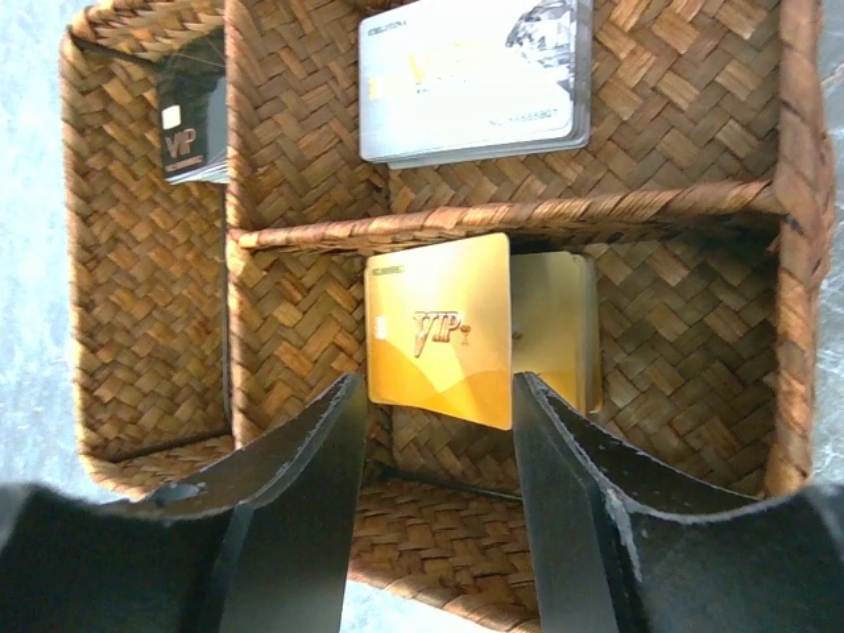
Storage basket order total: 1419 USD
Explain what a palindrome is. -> A palindrome is a word or phrase that reads the same forwards and backwards, such as "level".
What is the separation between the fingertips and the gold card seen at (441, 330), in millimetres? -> 43 millimeters
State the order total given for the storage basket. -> The order total is 1419 USD.
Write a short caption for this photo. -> A gripper reaches for a gold VIP card in a divided woven basket.
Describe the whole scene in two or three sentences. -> A brown woven basket with several compartments sits on a pale, greyish surface, seen from above. Its compartments hold separate groups of black, silver and gold cards marked VIP. Two dark gripper fingers reach in from the bottom of the view, with a gold card between or just beyond their tips.
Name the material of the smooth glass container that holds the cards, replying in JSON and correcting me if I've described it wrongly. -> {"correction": "The container is not smooth glass; it is a woven basket.", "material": "woven plant fibre or similar wicker-like strips"}
